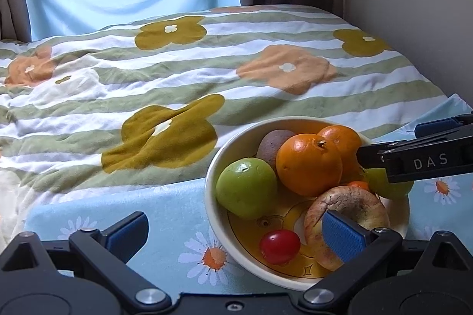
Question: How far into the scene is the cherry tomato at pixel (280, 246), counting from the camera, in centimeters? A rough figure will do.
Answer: 22

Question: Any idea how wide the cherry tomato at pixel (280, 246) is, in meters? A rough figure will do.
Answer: 0.03

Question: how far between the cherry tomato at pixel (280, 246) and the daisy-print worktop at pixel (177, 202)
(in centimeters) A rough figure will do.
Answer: 12

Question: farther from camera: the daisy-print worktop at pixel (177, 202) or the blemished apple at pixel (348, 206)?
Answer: daisy-print worktop

